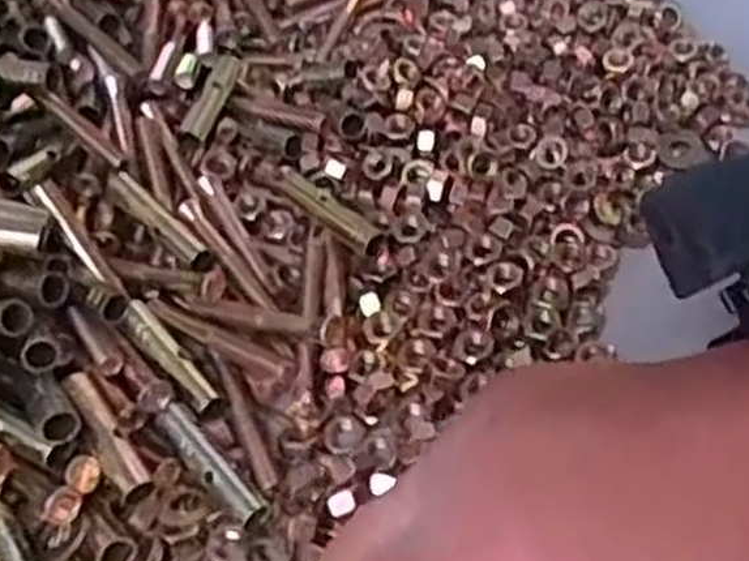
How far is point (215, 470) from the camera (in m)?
0.270
